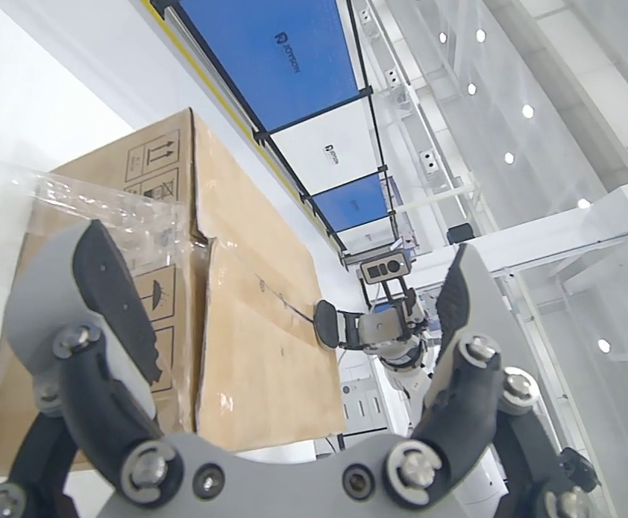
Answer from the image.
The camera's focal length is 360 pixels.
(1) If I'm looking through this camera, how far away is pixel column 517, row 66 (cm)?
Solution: 860.8 cm
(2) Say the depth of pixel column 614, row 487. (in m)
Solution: 8.461 m
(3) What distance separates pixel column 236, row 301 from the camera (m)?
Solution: 0.260 m
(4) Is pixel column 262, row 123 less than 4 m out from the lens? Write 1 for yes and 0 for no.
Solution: 1
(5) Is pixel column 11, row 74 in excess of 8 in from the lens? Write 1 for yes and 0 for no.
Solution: 1
